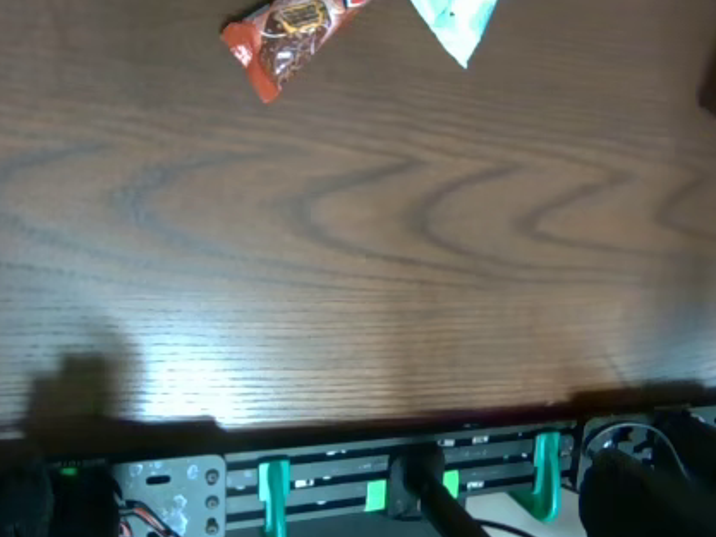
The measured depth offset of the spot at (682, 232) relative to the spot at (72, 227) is eighteen centimetres.
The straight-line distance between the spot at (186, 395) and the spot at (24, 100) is twenty-one centimetres.
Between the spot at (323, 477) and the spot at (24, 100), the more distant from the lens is the spot at (323, 477).
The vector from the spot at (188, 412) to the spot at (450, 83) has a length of thirty centimetres.
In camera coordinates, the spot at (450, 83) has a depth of forty-two centimetres.
